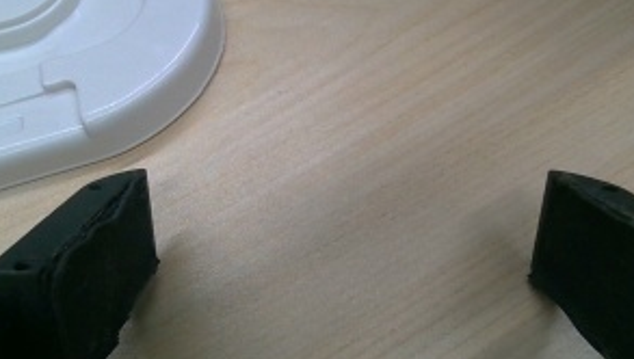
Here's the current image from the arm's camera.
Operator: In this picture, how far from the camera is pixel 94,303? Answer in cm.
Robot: 6.9 cm
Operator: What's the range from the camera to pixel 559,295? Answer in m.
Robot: 0.085 m
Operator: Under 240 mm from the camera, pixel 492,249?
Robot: yes
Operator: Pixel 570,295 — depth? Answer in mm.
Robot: 83 mm
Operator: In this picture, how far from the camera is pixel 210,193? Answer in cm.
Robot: 11.0 cm
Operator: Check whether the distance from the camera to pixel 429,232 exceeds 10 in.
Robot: no
